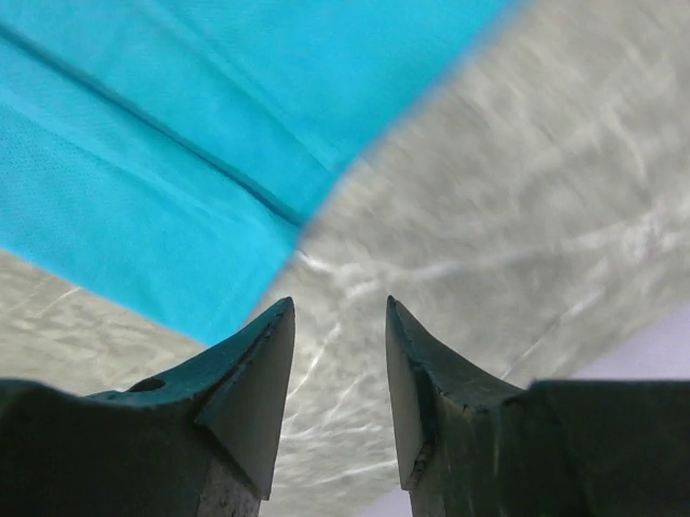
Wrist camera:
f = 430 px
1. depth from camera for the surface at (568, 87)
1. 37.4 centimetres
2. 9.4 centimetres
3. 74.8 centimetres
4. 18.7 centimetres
4. 18.7 centimetres
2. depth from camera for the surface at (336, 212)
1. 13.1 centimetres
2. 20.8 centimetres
2. 20.8 centimetres
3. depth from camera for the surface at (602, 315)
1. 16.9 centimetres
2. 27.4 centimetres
2. 27.4 centimetres
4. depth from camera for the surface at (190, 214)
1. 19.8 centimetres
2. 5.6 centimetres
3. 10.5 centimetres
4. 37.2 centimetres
1. 19.8 centimetres
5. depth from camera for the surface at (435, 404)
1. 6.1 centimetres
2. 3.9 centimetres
1. 6.1 centimetres
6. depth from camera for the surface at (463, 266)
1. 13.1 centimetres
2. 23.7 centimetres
2. 23.7 centimetres
